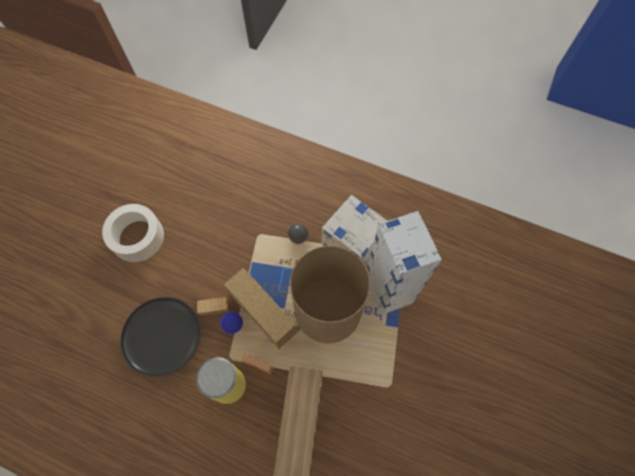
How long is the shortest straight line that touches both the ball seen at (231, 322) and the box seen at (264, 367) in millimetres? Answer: 45
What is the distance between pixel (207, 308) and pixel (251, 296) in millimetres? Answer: 103
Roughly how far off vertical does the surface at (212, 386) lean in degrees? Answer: 90
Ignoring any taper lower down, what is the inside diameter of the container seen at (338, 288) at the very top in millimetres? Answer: 129
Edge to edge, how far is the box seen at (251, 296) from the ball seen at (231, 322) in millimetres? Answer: 13
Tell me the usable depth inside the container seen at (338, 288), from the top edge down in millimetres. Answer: 179
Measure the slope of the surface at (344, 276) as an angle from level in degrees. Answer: 90
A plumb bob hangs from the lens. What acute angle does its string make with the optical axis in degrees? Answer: 22
